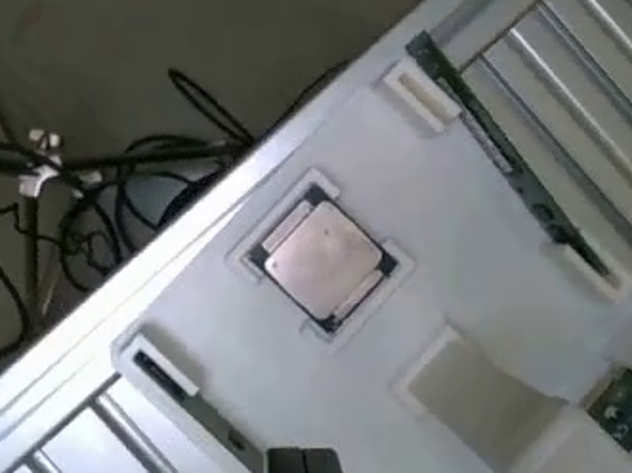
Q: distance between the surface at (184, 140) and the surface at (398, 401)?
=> My estimate is 887 mm.
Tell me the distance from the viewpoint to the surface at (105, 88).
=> The surface at (105, 88) sits about 1166 mm away.
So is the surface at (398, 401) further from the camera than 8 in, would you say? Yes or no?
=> yes
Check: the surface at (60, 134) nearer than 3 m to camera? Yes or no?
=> yes
